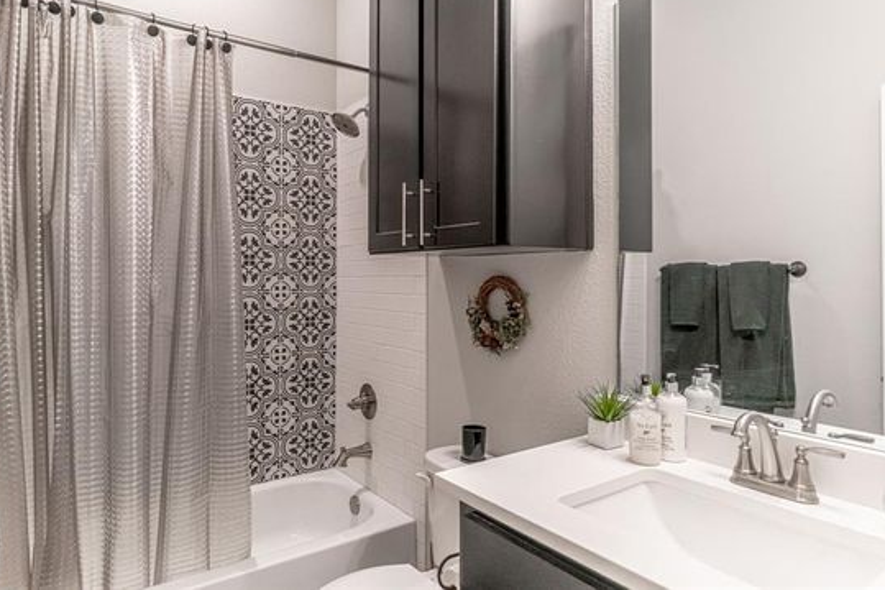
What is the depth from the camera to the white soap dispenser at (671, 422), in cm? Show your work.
Opposite edges: (671, 373), (671, 461)
Physical size across the line of sight ~ 18.3 cm
Apparent size = 461 - 373 = 88 px
Focal length ~ 570 px
Distance = focal length * physical size / apparent size = 570 * 18.3 / 88 = 118.5 cm
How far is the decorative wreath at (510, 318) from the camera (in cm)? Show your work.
Opposite edges: (498, 273), (498, 354)
Physical size across the line of sight ~ 24.3 cm
Apparent size = 354 - 273 = 81 px
Distance = focal length * physical size / apparent size = 570 * 24.3 / 81 = 171.0 cm
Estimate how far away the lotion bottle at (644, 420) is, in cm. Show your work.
Opposite edges: (643, 375), (646, 466)
Physical size across the line of sight ~ 18.6 cm
Apparent size = sqrt((646 - 643)**2 + (466 - 375)**2) = 91 px
Distance = focal length * physical size / apparent size = 570 * 18.6 / 91 = 116.5 cm
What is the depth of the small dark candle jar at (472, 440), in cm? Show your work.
Opposite edges: (473, 423), (473, 462)
Physical size across the line of sight ~ 10.9 cm
Apparent size = 462 - 423 = 39 px
Distance = focal length * physical size / apparent size = 570 * 10.9 / 39 = 159.3 cm
